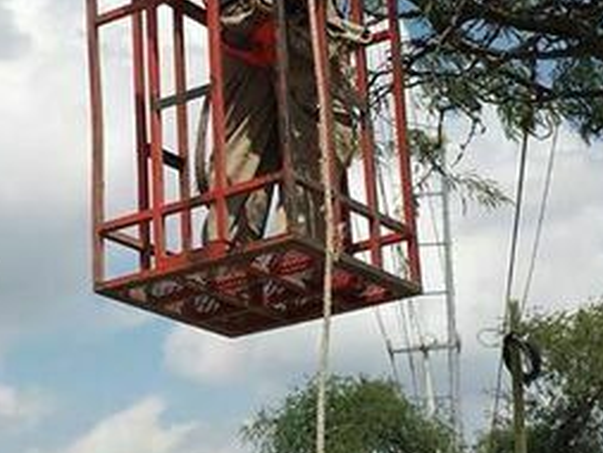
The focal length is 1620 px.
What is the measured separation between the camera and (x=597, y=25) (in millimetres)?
11379

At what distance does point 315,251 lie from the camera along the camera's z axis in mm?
6061

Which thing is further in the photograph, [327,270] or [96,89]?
[96,89]

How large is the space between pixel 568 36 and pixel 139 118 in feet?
17.5

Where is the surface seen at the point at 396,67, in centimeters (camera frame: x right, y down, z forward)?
(42, -70, 720)

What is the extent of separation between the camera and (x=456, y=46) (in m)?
11.4

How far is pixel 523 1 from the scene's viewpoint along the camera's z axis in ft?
37.5

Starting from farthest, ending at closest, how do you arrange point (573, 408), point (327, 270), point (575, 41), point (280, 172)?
1. point (573, 408)
2. point (575, 41)
3. point (280, 172)
4. point (327, 270)

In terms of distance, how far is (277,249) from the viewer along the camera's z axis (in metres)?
6.03

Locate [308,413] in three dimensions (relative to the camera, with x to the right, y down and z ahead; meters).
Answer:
(0.14, 3.55, 30.87)

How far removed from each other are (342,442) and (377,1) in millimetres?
23307

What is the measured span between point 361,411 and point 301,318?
2435cm

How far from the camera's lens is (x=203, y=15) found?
6921mm

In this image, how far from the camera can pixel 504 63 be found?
11890 millimetres

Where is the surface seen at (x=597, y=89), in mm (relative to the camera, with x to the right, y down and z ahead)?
(2219, -1029, 12158)

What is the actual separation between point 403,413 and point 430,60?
66.8ft

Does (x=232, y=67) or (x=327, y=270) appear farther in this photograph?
(x=232, y=67)

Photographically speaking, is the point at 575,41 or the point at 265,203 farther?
the point at 575,41

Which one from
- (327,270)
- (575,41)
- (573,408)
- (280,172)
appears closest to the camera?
(327,270)

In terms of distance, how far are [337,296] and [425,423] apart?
2462 cm

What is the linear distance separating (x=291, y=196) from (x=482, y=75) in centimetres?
595

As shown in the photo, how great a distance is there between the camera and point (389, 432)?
30936 millimetres

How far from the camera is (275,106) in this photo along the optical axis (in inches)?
271
